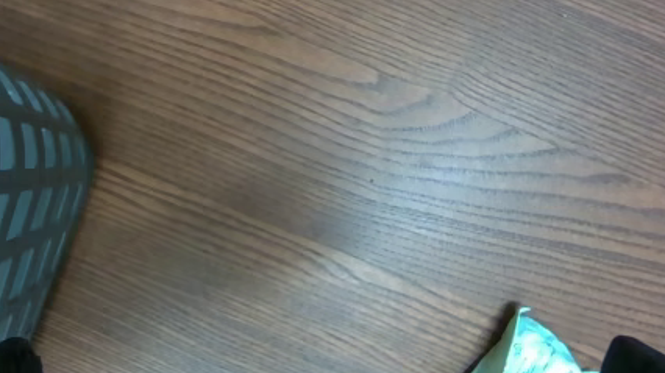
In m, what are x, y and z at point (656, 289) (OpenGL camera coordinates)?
(0.225, -0.072, -0.362)

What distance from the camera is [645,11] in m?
0.35

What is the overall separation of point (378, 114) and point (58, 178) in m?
0.20

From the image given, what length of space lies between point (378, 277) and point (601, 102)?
0.19m

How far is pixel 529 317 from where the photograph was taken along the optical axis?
1.171 feet

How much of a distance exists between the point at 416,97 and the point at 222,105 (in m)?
0.13

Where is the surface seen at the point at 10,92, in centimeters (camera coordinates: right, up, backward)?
(-13.9, 4.0, -21.1)

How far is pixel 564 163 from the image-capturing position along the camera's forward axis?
0.35 metres

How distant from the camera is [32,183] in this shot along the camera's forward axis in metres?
0.22

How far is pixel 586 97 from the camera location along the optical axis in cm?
35.2

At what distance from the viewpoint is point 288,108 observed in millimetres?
341

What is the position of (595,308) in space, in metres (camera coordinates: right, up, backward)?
(0.182, -0.085, -0.360)

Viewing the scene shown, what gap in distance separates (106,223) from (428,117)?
230 mm

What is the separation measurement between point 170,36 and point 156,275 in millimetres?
162

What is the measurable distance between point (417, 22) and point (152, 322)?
0.27 metres

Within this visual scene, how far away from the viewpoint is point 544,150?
0.35 meters

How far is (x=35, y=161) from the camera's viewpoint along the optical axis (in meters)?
0.22

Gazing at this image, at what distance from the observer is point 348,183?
34.6 cm
